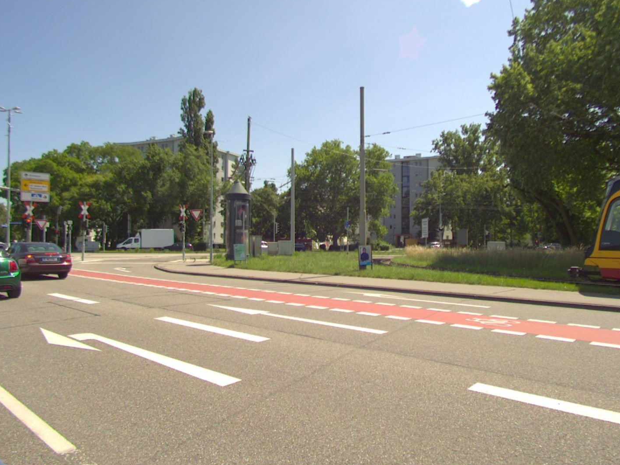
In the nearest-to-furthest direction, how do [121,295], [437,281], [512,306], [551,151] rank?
[512,306] → [121,295] → [437,281] → [551,151]

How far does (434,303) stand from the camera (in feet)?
36.1

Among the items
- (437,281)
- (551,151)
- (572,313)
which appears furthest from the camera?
(551,151)

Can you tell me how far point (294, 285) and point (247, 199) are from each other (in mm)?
12694

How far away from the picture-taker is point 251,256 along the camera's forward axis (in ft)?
94.5

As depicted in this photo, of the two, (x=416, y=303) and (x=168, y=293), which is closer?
(x=416, y=303)

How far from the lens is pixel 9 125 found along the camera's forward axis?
43.8 m

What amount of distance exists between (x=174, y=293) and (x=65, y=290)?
3.48m

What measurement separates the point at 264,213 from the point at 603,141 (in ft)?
185

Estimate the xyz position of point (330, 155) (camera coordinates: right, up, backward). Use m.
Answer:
(3.46, 12.53, -72.61)

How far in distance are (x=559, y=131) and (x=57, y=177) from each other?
70.7 m

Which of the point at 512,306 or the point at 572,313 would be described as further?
the point at 512,306

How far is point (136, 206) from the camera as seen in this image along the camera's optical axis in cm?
6912

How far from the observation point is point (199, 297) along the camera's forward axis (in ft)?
38.3

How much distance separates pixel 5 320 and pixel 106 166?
234 ft

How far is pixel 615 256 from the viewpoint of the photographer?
12.6m

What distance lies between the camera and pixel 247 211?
28.7m

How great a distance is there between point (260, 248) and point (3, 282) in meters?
20.9

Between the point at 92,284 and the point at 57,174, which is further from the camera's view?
the point at 57,174

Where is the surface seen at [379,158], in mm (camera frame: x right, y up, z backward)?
(12511, 12971, -78227)

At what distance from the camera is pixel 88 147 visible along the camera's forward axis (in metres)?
78.0

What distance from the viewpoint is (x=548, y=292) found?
40.7ft

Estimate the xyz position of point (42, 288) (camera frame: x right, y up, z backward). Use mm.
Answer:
(-8372, -1710, -13870)
